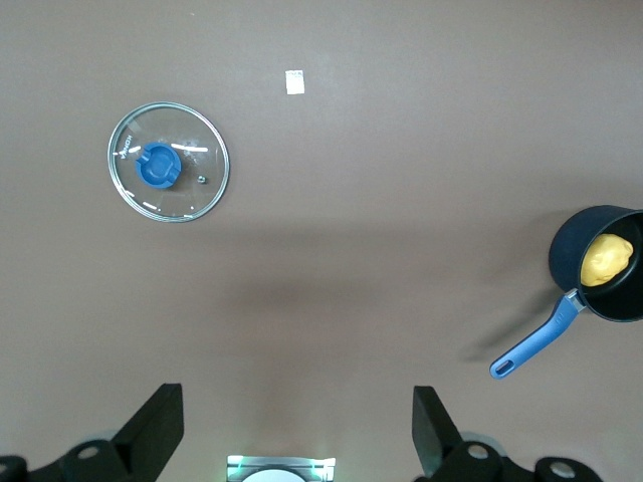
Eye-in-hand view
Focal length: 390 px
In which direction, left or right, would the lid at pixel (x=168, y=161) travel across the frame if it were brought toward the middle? right
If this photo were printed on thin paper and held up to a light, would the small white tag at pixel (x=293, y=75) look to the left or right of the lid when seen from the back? left
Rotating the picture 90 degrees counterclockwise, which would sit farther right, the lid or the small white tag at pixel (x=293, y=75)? the lid
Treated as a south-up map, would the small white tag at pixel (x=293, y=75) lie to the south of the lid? yes
